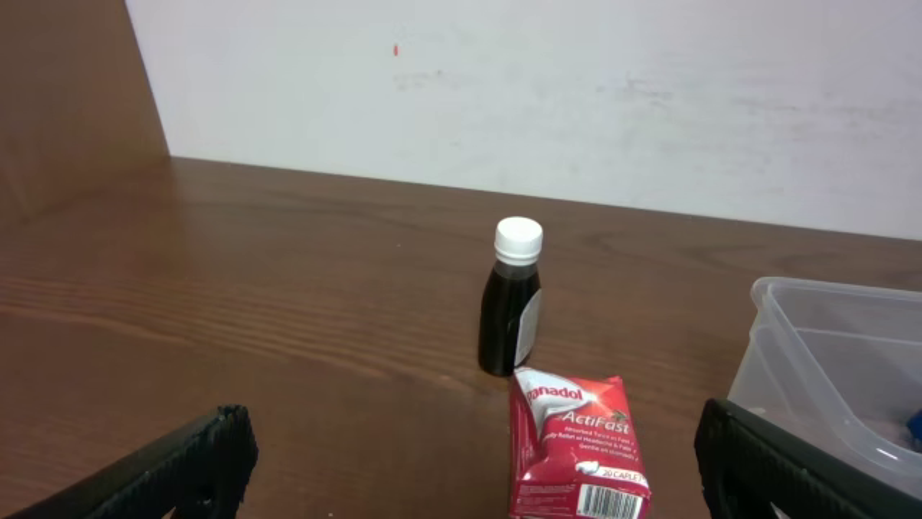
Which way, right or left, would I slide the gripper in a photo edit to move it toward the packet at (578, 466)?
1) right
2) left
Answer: 1)
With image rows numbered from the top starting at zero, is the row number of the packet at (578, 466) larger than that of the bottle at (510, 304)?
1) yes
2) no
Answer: 1)
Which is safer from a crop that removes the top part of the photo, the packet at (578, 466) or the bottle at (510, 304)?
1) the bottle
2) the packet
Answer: 2)
